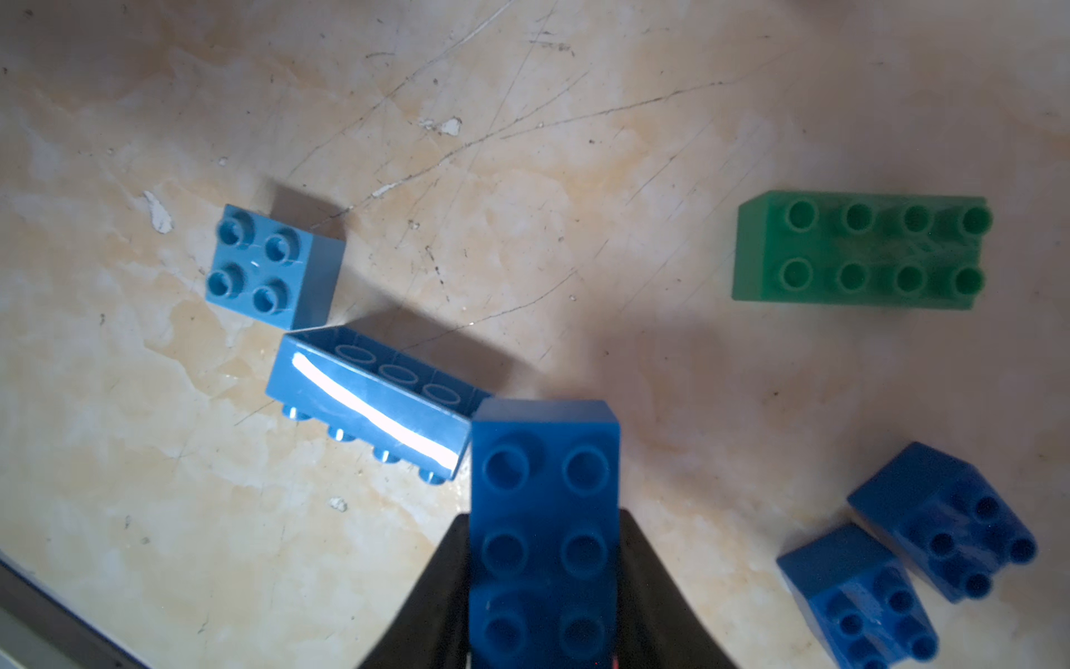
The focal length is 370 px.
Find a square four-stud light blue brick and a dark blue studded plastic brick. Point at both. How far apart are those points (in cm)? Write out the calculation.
Square four-stud light blue brick: at (271, 265), depth ≈ 12.6 cm
Dark blue studded plastic brick: at (544, 493), depth ≈ 7.7 cm
Difference across the image ≈ 10.5 cm
Depth difference = 12.6 - 7.7 = 4.9 cm
Straight-line distance = √(difference across the image² + depth difference²) = √(10.5² + 4.9²) = 11.6 cm
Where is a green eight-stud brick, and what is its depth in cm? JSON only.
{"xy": [862, 248], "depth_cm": 11.6}
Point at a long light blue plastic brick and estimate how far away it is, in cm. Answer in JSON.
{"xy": [370, 405], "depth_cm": 11.4}
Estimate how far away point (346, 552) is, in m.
0.15
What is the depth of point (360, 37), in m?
0.14
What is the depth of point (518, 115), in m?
0.14
